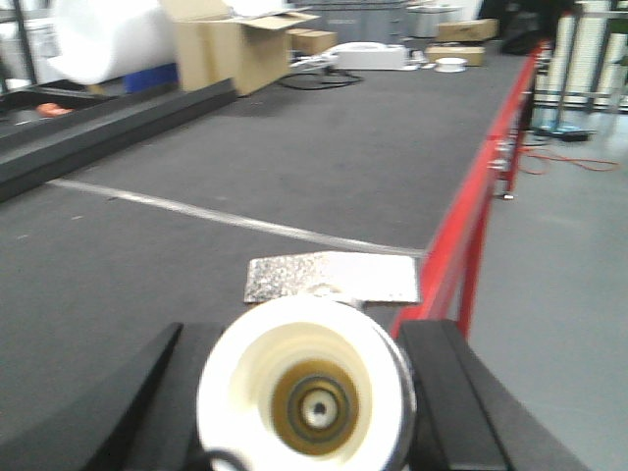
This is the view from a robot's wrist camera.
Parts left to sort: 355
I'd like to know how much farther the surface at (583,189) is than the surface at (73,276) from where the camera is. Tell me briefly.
Roughly 6 ft farther from the camera.

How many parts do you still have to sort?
I still have 355 parts to sort.

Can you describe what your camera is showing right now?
I see a round white object with a brownish ring at its centre close to the camera between dark gripper parts, with a flat silvery piece just beyond it and a long dark surface with a red edge stretching toward boxes and other items in the background.

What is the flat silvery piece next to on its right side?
It is next to the red edge of the dark surface.

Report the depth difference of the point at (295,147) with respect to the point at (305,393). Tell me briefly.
4 ft behind.

